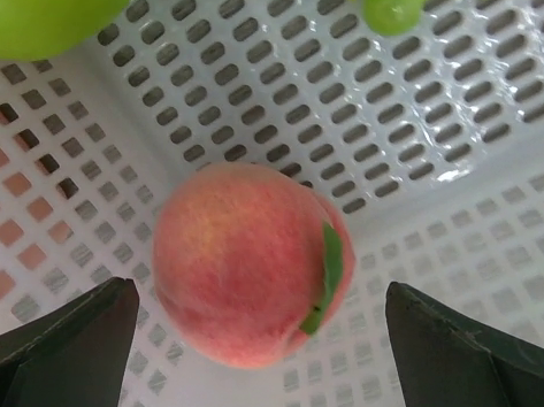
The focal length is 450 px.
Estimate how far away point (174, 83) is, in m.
0.18
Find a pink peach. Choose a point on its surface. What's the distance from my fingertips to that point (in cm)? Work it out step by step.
Where the fingertips would meet: at (259, 286), depth ≈ 14.9 cm
Pink peach: at (250, 263), depth ≈ 13.5 cm
Forward = object depth - fingertip depth = 13.5 - 14.9 = -1.4 cm
Right of the fingertips ≈ -0.3 cm
Down from the fingertips ≈ -0.9 cm
Distance = √(forward² + right² + down²) = √((-1.4)² + (-0.3)² + (-0.9)²) = 1.7 cm
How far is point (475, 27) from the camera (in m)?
0.16
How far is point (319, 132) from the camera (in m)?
0.18
